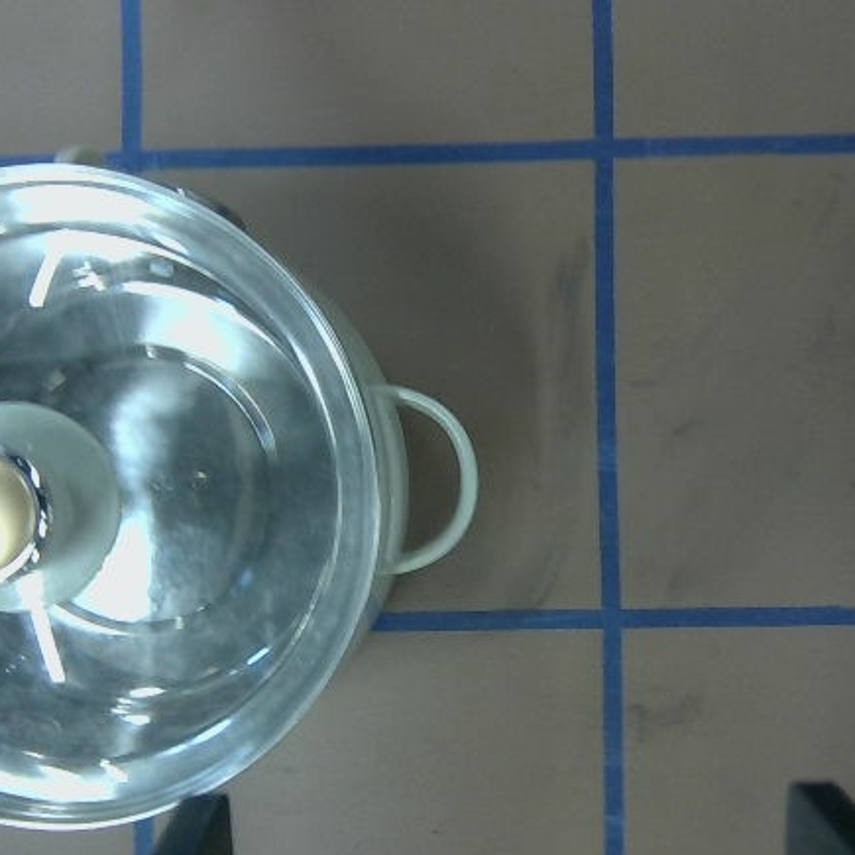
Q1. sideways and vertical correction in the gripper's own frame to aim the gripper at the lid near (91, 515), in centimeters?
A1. left 12.5 and up 3.1

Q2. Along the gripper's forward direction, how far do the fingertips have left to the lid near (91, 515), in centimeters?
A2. 14.1

